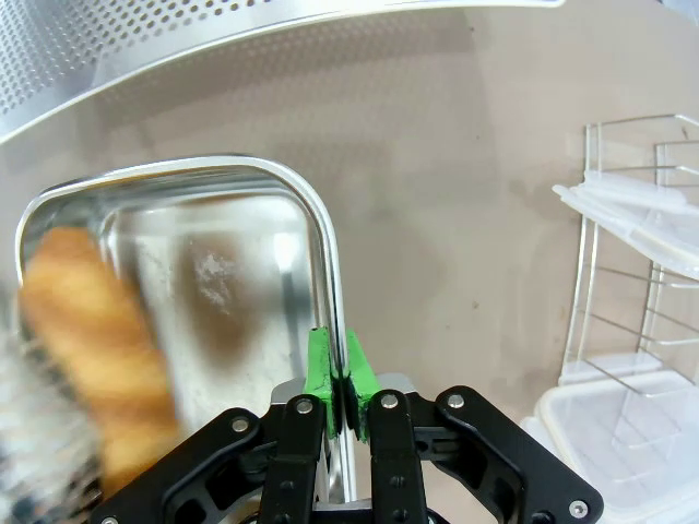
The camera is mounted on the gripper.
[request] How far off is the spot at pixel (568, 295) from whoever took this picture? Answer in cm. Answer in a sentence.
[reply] The spot at pixel (568, 295) has a depth from the camera of 29.3 cm.
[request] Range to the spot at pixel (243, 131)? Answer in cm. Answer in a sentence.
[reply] The spot at pixel (243, 131) appears at a camera distance of 25.8 cm.
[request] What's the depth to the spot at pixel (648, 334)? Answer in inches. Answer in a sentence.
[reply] The spot at pixel (648, 334) has a depth from the camera of 12.1 in.
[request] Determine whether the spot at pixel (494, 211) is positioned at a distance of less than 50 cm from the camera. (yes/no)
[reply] Yes
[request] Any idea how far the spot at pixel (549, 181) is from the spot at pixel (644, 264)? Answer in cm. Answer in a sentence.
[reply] The spot at pixel (644, 264) lies at a distance from the spot at pixel (549, 181) of about 13.2 cm.
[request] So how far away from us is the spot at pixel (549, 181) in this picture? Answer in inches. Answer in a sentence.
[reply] Looking through the camera, the spot at pixel (549, 181) is about 11.0 in away.
